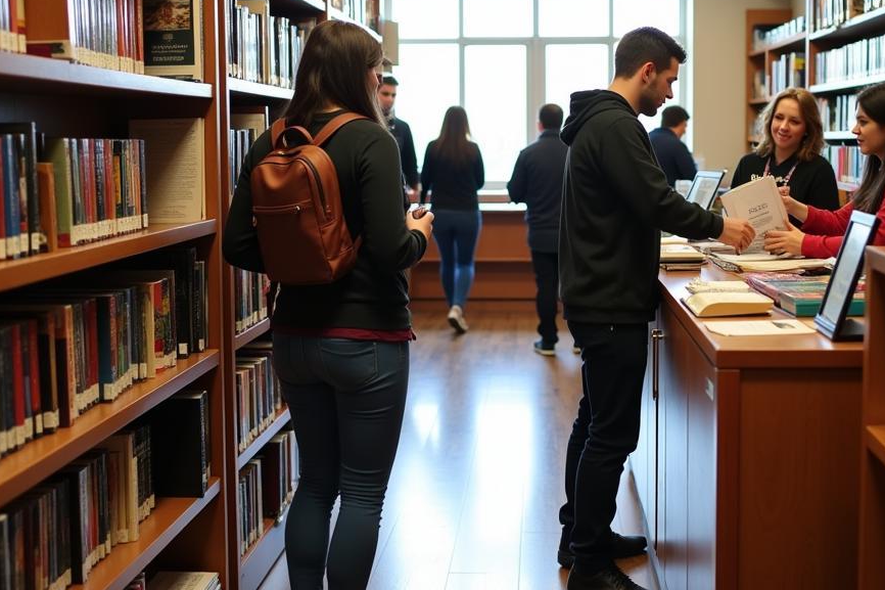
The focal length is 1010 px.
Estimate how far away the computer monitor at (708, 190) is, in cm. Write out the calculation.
Edge pixels: (723, 170), (705, 210)
Physical size ≈ 17.6 cm
Apparent size = sqrt((723 - 705)^2 + (210 - 170)^2) = 44 px
Distance from the camera = focal length * physical size / apparent size = 1010 * 17.6 / 44 = 404.0 cm
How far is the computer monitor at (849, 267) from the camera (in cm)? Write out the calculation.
Edge pixels: (855, 211), (837, 340)
Physical size ≈ 24.8 cm
Apparent size = sqrt((855 - 837)^2 + (340 - 211)^2) = 130 px
Distance from the camera = focal length * physical size / apparent size = 1010 * 24.8 / 130 = 192.7 cm
